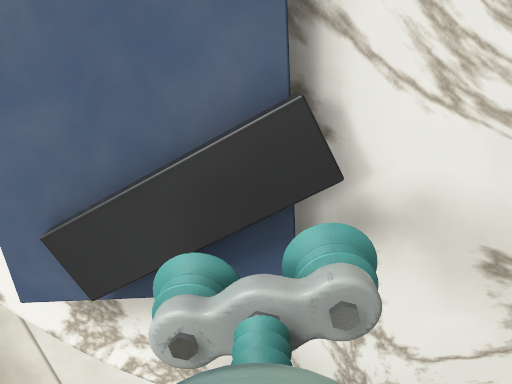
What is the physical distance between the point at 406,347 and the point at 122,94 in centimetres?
32.3

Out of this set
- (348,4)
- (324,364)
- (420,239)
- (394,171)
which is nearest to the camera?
(348,4)

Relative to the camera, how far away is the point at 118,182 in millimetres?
251

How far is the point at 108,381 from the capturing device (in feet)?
3.331

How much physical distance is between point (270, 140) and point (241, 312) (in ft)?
0.436

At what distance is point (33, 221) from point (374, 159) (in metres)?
0.254

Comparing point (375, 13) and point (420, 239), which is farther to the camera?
point (420, 239)

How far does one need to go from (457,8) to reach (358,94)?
8.0 cm

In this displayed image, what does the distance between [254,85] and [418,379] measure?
319 mm

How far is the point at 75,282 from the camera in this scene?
282 millimetres

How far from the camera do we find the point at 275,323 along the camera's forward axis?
100 millimetres

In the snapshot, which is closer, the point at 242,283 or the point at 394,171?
the point at 242,283

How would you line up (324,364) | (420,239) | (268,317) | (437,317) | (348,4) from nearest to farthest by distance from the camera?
(268,317)
(348,4)
(420,239)
(437,317)
(324,364)

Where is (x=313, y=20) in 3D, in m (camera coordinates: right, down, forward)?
(0.038, -0.114, 0.244)

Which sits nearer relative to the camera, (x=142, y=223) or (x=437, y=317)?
(x=142, y=223)

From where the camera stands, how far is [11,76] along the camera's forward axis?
0.748 feet

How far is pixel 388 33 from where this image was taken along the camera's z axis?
24.5 cm

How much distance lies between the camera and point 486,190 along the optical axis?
0.929 ft

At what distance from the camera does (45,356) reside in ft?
3.244

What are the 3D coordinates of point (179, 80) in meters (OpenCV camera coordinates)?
(-0.047, -0.069, 0.226)

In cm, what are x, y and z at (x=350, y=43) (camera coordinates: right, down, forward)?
(6.4, -10.1, 24.8)

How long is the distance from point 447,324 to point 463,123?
18.2 centimetres

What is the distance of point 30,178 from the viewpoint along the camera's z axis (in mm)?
252
